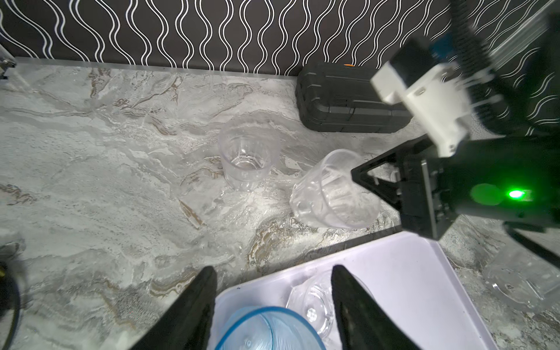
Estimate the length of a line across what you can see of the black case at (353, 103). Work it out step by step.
Real size ~ 13.9 cm
Endpoints: (353, 132), (354, 67)
Size in pixels = sqrt((354 - 353)**2 + (132 - 67)**2) = 65 px
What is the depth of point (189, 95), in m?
0.389
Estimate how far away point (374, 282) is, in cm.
29.3
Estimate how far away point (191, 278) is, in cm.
24.8
